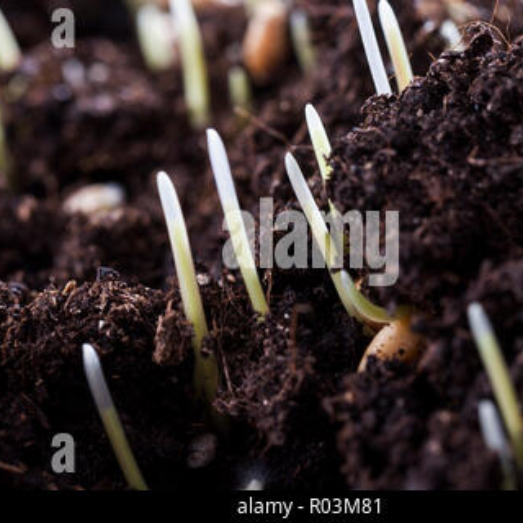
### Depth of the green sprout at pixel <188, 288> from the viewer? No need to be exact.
18cm

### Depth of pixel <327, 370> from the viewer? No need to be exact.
18cm

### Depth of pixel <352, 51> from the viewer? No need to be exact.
24cm

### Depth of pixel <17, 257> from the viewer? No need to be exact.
24cm

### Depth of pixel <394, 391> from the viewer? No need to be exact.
16cm

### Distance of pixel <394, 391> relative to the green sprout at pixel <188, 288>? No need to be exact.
4cm

